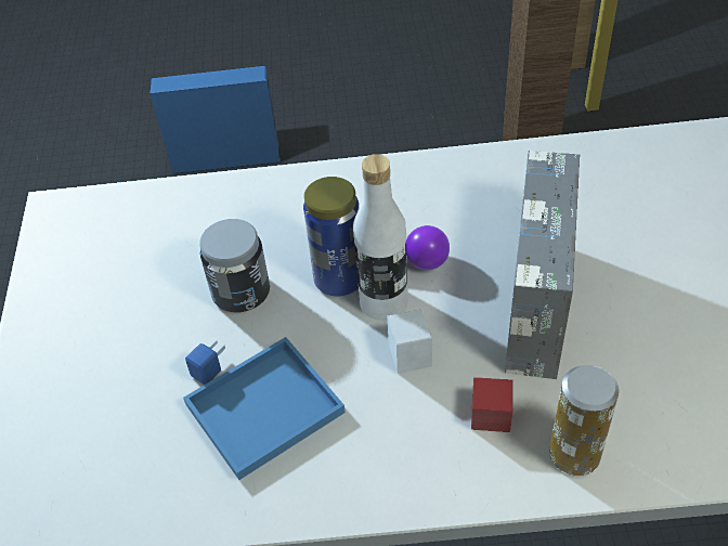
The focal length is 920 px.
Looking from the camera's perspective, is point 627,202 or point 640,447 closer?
point 640,447

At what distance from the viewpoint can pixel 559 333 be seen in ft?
3.265

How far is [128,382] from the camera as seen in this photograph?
108.6cm

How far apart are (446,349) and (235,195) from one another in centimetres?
39.4

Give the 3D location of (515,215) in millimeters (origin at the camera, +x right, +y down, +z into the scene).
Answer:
(201, -77, 1234)

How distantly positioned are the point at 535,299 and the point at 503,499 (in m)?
0.212

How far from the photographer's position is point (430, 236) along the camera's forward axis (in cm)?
114.0

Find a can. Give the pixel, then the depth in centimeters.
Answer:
(583, 419), 89.4 centimeters

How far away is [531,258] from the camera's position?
97.2 centimetres

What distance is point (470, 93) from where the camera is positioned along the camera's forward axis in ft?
9.512

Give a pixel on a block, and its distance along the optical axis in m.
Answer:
[410,340], 1.036 m

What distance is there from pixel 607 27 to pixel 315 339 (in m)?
1.812

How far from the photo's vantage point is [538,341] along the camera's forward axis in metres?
1.013

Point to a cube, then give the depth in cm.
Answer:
(492,404), 99.3 cm

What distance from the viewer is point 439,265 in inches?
45.55

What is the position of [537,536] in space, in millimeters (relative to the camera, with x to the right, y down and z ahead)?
(361, 549, 1931)

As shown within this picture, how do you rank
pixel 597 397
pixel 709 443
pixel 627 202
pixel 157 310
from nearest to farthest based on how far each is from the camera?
pixel 597 397 < pixel 709 443 < pixel 157 310 < pixel 627 202

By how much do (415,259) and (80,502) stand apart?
0.485 metres

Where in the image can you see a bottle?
(380, 244)

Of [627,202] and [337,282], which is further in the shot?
[627,202]

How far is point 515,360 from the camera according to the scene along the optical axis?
1046 millimetres
